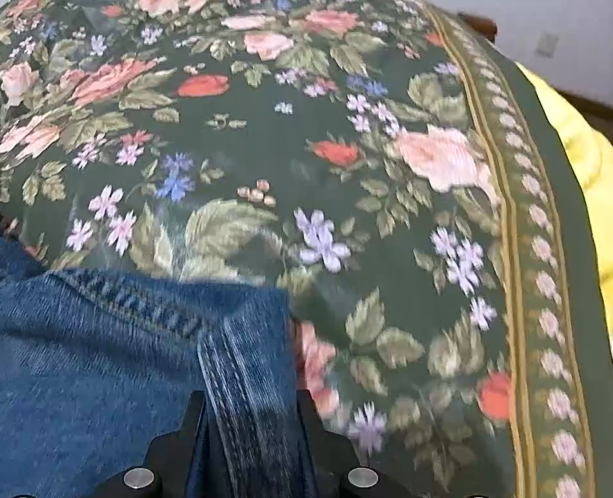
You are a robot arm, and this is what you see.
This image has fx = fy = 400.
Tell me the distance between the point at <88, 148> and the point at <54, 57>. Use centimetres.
27.4

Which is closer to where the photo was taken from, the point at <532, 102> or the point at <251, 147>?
point at <251, 147>

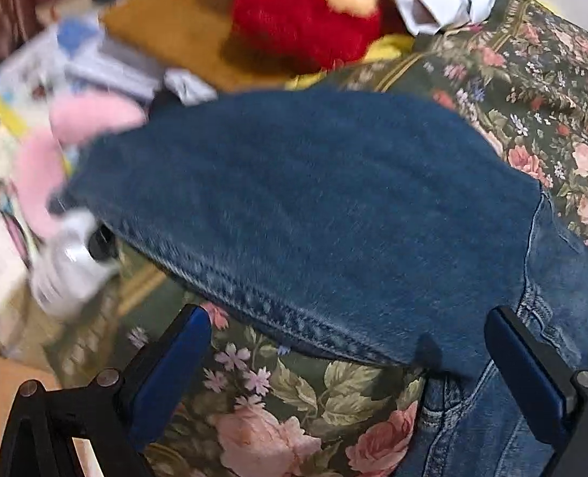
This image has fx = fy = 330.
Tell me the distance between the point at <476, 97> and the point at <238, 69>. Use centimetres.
25.1

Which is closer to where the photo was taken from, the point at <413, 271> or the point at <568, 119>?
point at <413, 271>

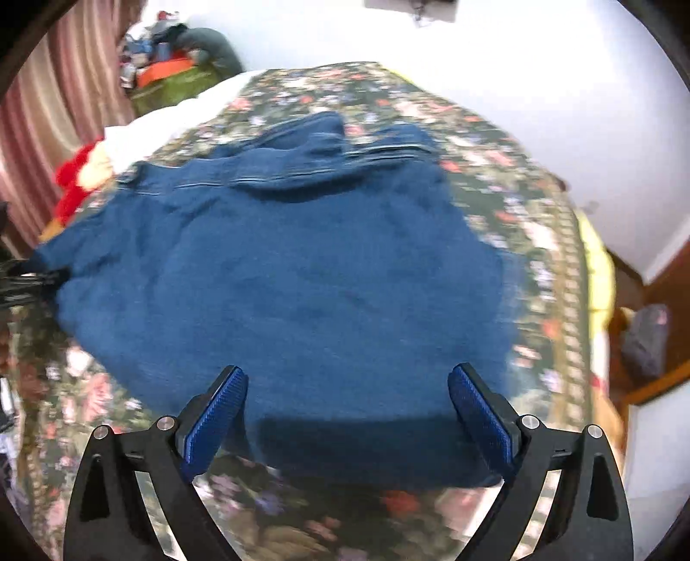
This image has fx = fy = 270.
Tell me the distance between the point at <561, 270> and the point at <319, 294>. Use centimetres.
25.5

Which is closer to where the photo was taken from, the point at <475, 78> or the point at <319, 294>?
point at <319, 294>

